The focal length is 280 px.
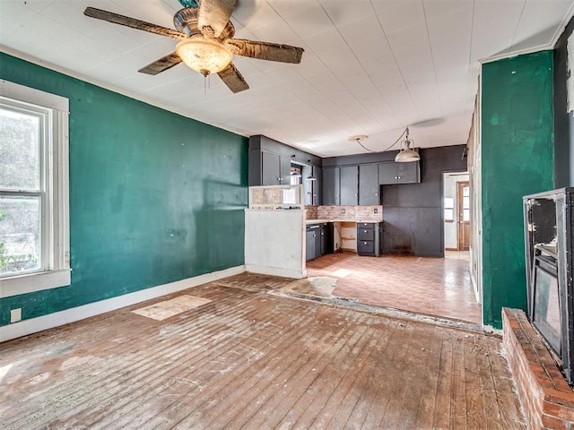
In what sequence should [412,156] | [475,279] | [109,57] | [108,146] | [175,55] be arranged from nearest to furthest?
[175,55] < [109,57] < [108,146] < [475,279] < [412,156]

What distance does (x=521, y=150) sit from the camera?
8.66ft

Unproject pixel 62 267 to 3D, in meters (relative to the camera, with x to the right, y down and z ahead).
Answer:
(-2.39, 0.56, 3.02)

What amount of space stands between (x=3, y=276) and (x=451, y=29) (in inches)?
180

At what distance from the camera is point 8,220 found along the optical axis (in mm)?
2740

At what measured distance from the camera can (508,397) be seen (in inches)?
72.8

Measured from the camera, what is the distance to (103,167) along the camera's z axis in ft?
11.1

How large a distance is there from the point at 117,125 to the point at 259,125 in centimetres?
224

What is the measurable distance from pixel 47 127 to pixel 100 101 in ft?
2.19

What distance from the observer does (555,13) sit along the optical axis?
211 cm

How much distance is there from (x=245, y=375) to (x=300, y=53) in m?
2.43

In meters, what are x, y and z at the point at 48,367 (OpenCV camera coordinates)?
(-1.87, 1.20, 2.22)

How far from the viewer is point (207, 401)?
1832mm

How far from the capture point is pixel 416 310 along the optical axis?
11.2ft

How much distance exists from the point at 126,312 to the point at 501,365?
150 inches

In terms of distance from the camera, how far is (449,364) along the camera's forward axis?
2.26 meters

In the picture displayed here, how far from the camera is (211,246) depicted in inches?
194

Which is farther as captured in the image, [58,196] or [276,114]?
[276,114]

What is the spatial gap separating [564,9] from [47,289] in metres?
5.10

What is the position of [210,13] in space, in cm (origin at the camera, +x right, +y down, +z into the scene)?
(-45, -119, 168)

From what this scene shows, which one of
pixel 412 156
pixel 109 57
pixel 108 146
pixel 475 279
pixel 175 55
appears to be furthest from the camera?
pixel 412 156

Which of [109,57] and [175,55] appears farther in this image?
[109,57]

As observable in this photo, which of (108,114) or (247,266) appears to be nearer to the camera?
(108,114)
